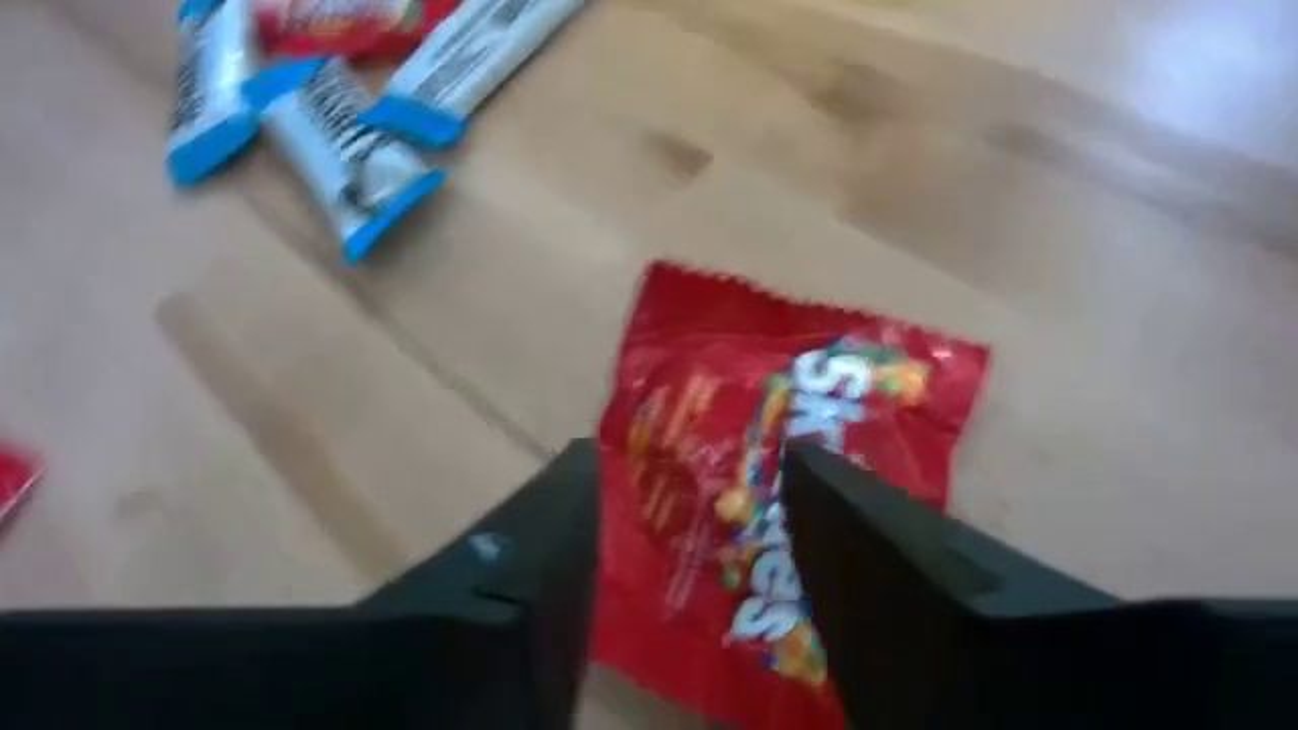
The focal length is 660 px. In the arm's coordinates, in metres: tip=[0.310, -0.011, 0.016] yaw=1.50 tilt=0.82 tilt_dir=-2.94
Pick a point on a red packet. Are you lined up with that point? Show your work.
Red packet: pixel (755, 368)
Spot straight below the gripper: (729, 501)
Gap right in the image ≈ 0.007 m
Gap up in the image ≈ 0.027 m
Image right, in the arm's axes = (cos(yaw), sin(yaw)) = (cos(1.50), sin(1.50)) = (0.071, 0.997)
Image up, in the arm's axes = (-sin(yaw), cos(yaw)) = (-0.997, 0.071)
Move = gap right × image right + gap up × image up = 0.007 × (0.071, 0.997) + 0.027 × (-0.997, 0.071) = (-0.026, 0.009) m
Target = tip + move = (0.310, -0.011) + (-0.026, 0.009) = (0.284, -0.002) m
Length of the move = √((-0.026)² + 0.009²) = 0.028 m
Lined up (within 0.02 m)? 0.028 ≥ 0.02, so no
